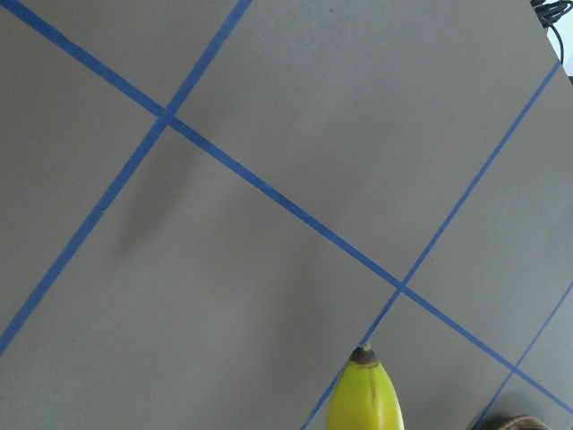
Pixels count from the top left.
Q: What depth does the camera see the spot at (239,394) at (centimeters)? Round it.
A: Close to 52 centimeters.
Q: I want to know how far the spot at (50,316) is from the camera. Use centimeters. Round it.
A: Somewhere near 39 centimeters.
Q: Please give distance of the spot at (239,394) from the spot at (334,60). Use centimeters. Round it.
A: That's roughly 41 centimeters.
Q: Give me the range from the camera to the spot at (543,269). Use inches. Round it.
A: Somewhere near 29 inches.
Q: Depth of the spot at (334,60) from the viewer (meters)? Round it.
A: I'd say 0.44 meters.
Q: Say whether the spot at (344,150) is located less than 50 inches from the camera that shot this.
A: Yes
